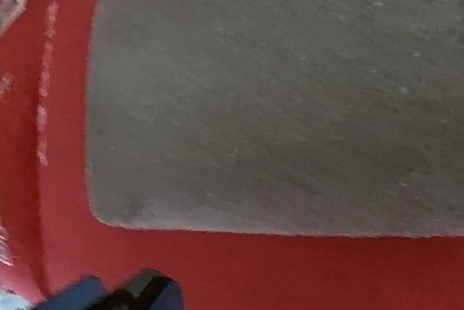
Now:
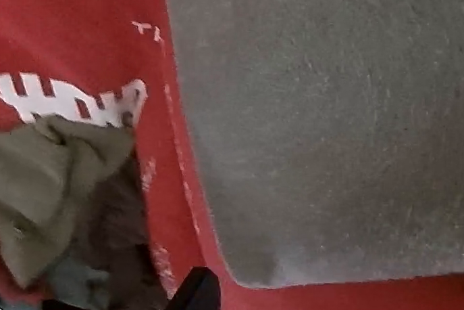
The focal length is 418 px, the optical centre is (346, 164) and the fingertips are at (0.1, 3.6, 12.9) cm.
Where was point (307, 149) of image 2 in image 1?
[222, 108]
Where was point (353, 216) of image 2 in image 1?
[252, 174]
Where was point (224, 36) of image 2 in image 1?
out of view
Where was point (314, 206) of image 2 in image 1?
[211, 159]
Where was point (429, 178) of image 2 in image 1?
[336, 158]
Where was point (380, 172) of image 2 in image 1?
[290, 145]
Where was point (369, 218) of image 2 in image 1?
[268, 178]
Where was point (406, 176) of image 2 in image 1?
[314, 153]
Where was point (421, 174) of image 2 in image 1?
[329, 154]
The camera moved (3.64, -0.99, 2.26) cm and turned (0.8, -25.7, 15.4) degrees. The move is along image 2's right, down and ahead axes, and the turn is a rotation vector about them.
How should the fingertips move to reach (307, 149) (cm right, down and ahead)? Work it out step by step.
Same point in image 1: (222, 108)
Lens distortion: small
Without the rotation = (222, 108) rotated by (-0.8, 25.7, -15.4) degrees = (402, 125)
Shift in x = 402 - 307 = 95 px
Pixels from centre = 402 - 346 = 56 px
Depth = (focal length * move right - pixels from centre * move ahead) / shift = (418 * 3.64 - 56 * 2.26) / 95 = (1521.52 - 126.56) / 95 = 1394.96 / 95 = 14.7 cm
Right of the camera = (x - centre x) * depth / focal length = (307 - 346) * 14.7 / 418 = -1.4 cm
Down from the camera = (y - centre y) * depth / focal length = (149 - 164) * 14.7 / 418 = -0.5 cm
From the fingertips = (right, down, depth) - fingertips = (-1.4, -0.5, 14.7) - (0.1, 3.6, 12.9) = (-1.5, -4.1, 1.8) cm
If I closed now, would that point be between the fingertips? no
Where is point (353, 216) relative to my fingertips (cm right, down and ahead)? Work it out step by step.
Same point in image 1: (252, 174)
Lens distortion: small
Without the rotation = (252, 174) rotated by (-0.8, 25.7, -15.4) degrees = (447, 179)
Shift in x = 447 - 353 = 94 px
Pixels from centre = 447 - 346 = 101 px
Depth = (focal length * move right - pixels from centre * move ahead) / shift = (418 * 3.64 - 101 * 2.26) / 94 = (1521.52 - 228.26) / 94 = 1293.26 / 94 = 13.8 cm
Right of the camera = (x - centre x) * depth / focal length = (353 - 346) * 13.8 / 418 = 0.2 cm
Down from the camera = (y - centre y) * depth / focal length = (216 - 164) * 13.8 / 418 = 1.7 cm
From the fingertips = (right, down, depth) - fingertips = (0.2, 1.7, 13.8) - (0.1, 3.6, 12.9) = (0.1, -1.9, 0.9) cm
If I closed now, would that point be between the fingertips? maybe
